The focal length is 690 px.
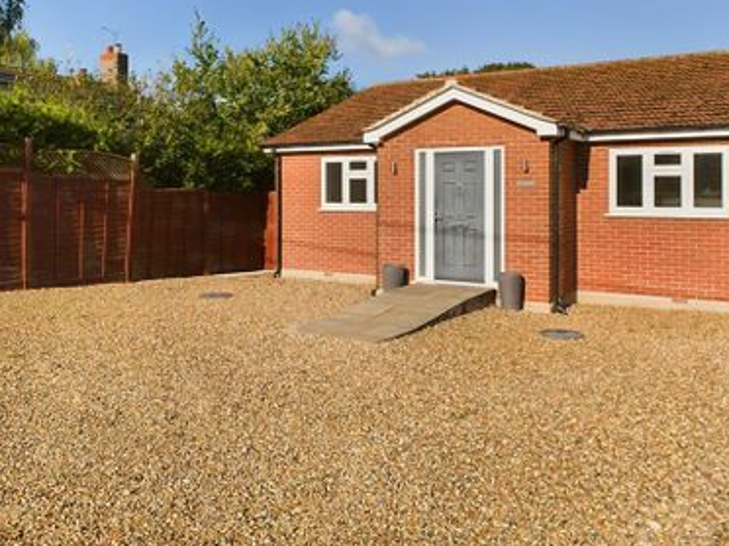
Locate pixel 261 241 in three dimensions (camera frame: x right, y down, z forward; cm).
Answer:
(-282, -89, 1917)

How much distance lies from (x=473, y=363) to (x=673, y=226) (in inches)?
218

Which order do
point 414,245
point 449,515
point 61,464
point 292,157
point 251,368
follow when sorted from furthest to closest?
point 292,157, point 414,245, point 251,368, point 61,464, point 449,515

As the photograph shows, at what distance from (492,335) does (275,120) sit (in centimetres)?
1461

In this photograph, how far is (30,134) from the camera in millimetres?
13389

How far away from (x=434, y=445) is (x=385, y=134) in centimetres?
829

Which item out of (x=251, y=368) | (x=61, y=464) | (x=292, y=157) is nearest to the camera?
(x=61, y=464)

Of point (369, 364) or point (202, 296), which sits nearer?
point (369, 364)

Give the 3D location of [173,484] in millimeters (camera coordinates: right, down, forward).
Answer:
(-1200, 1330, 4487)

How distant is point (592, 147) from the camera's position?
11.8 meters

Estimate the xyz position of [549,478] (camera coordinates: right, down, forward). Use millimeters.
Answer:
(1218, 1343, 4533)

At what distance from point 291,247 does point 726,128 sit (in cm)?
934

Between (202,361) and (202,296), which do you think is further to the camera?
(202,296)

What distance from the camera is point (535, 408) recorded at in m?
6.04

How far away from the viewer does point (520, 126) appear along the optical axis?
11.1 m

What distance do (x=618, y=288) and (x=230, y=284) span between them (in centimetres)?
783

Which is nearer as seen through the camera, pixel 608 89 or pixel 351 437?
pixel 351 437

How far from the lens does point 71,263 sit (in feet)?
45.3

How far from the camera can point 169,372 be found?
7342 mm

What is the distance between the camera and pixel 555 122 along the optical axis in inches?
419

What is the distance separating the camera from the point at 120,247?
1490cm

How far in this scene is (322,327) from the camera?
9525 millimetres

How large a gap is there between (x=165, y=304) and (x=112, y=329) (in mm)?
2309
